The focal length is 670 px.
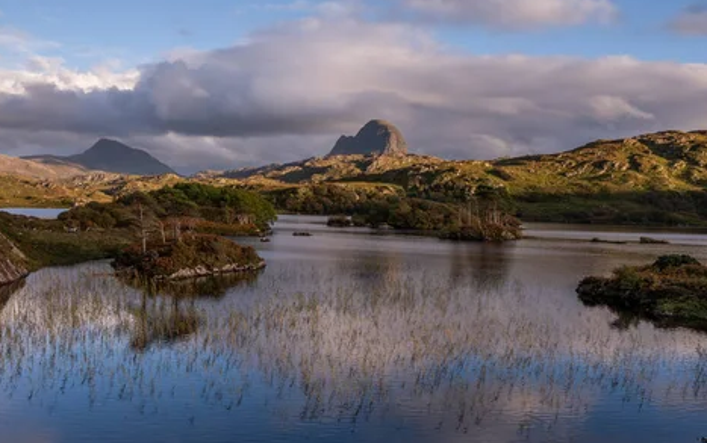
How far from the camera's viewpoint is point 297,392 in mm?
27300

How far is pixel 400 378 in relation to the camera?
29680mm

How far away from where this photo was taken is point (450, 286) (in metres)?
62.5

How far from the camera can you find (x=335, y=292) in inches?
2168

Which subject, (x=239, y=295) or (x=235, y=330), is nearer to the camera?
(x=235, y=330)

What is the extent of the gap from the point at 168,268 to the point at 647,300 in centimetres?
4231

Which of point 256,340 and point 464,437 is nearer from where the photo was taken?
point 464,437

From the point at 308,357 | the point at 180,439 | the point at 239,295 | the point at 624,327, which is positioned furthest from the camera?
the point at 239,295

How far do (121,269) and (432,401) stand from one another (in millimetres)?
44833

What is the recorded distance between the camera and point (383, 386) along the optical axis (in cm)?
2844

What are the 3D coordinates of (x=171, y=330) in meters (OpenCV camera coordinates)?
(-10.27, 6.18, 38.44)

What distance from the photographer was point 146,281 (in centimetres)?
5755

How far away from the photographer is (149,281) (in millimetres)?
58612

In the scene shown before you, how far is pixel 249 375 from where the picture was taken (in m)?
29.6

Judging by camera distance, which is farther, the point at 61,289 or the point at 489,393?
the point at 61,289

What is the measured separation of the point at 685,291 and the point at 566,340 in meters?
21.5

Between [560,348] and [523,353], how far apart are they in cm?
286

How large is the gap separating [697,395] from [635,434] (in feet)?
22.6

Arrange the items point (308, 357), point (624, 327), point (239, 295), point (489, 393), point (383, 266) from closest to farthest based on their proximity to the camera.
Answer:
1. point (489, 393)
2. point (308, 357)
3. point (624, 327)
4. point (239, 295)
5. point (383, 266)

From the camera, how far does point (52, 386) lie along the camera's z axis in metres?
27.7

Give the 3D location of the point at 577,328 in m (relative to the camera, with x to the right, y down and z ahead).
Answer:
(14.40, 6.91, 42.68)

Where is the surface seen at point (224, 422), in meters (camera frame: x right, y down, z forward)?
(-4.49, 7.05, 23.72)

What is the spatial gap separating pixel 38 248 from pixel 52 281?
20704 mm
